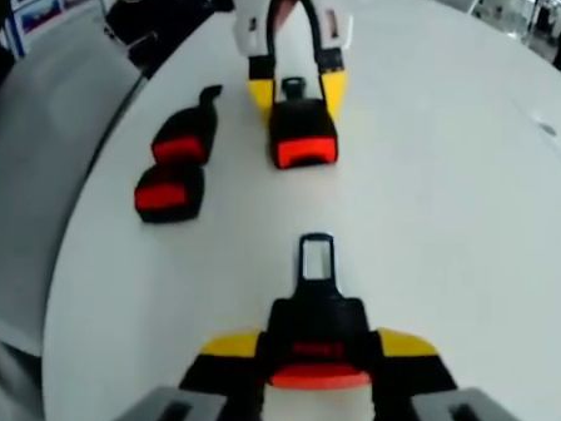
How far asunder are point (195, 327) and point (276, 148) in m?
0.13

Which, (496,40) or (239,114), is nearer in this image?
(239,114)

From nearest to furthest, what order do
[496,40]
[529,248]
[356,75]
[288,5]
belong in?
[529,248], [288,5], [356,75], [496,40]

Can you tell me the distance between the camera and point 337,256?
160mm

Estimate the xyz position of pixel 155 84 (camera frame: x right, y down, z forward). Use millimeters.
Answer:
(-209, -206, 366)

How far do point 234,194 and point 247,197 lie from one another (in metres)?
0.01

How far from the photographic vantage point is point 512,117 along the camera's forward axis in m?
0.24

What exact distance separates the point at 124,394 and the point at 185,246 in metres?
0.12

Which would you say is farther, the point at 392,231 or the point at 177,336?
the point at 392,231

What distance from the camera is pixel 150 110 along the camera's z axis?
0.31 meters

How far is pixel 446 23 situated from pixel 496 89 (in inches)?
19.42

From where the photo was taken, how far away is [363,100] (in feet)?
0.86

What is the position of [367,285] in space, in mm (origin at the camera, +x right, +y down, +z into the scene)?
(51, 44, 146)

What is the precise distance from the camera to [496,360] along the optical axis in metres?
0.10

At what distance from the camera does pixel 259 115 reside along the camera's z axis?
0.856 ft

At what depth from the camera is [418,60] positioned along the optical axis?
337mm

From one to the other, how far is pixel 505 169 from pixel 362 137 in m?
0.15

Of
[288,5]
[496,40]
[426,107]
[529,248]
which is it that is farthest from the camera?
[496,40]

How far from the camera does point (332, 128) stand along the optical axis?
0.19 m

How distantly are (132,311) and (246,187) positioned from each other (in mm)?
125

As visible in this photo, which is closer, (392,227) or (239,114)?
(392,227)

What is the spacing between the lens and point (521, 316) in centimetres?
11.2

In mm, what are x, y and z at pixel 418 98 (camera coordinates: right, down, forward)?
(161, -135, 263)
